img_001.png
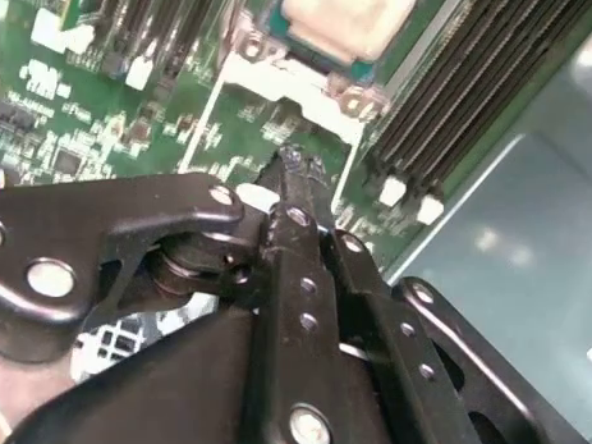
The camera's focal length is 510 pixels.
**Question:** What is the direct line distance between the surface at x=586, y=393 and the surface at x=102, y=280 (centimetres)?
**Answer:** about 13.8 cm

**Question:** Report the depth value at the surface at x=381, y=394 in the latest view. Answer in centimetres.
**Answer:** about 8.6 cm

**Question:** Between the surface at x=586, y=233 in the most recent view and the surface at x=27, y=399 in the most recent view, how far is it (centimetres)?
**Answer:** about 17.1 cm

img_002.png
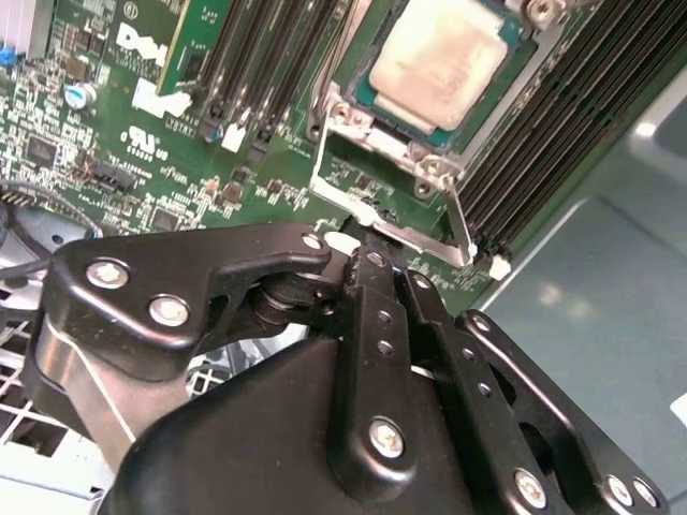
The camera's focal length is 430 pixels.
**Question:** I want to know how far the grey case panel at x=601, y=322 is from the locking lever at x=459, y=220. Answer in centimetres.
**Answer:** about 6.8 cm

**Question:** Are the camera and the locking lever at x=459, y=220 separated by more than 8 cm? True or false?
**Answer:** true

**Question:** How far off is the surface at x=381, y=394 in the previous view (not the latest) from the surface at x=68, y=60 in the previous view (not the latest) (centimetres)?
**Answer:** about 17.8 cm

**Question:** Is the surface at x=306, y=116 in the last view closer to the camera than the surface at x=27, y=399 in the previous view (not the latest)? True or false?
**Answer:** false

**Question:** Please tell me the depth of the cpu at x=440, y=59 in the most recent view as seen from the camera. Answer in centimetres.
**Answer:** about 16.2 cm

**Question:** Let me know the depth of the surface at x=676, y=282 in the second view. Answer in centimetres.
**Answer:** about 14.1 cm

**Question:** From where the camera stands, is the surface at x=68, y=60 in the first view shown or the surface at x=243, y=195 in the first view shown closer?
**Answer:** the surface at x=243, y=195 in the first view shown

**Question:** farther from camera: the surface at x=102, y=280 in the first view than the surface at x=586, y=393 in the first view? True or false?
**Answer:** false

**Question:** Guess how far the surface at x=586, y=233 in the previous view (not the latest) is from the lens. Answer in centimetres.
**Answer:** about 17.3 cm

